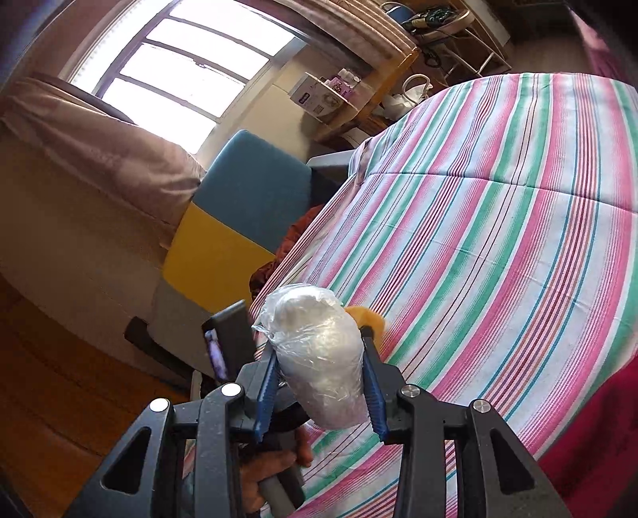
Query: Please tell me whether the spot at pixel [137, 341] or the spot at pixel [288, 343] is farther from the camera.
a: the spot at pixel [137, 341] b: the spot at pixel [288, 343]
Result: a
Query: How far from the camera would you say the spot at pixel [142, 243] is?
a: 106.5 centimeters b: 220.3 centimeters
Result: a
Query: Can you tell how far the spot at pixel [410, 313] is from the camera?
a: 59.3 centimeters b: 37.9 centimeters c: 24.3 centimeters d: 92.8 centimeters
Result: c
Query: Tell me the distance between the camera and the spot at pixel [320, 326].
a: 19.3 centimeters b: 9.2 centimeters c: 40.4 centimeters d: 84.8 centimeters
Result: b
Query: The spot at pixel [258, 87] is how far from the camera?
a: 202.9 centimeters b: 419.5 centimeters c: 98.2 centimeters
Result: c
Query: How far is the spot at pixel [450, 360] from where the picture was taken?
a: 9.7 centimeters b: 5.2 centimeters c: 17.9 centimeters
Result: c
